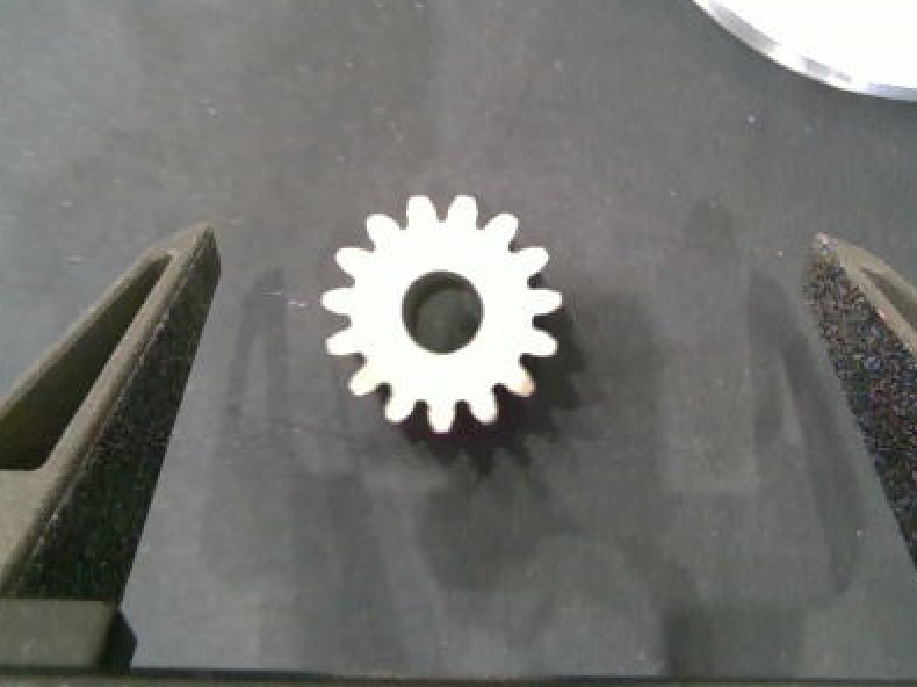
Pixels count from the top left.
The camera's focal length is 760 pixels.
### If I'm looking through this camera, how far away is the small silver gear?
~13.6 cm

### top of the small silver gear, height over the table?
~2.5 cm

